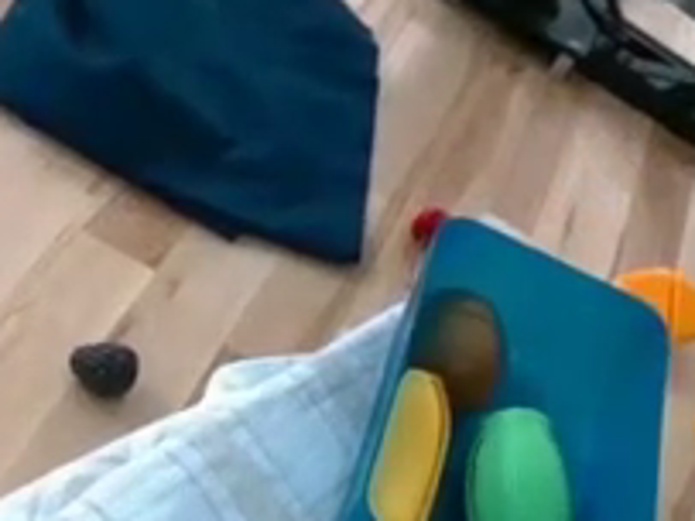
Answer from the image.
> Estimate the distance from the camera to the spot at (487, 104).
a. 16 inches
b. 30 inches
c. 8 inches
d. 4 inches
b
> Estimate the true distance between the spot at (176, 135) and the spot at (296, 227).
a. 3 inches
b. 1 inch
a
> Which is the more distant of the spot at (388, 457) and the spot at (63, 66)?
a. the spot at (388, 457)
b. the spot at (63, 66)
b
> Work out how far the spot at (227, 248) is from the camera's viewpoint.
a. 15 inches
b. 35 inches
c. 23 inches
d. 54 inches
c
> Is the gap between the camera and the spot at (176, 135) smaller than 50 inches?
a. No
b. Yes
b
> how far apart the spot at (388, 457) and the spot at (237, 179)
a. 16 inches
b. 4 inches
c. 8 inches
c
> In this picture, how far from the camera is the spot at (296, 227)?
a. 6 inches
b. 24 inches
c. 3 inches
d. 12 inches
b
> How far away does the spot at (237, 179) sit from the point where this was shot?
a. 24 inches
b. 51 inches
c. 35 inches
a
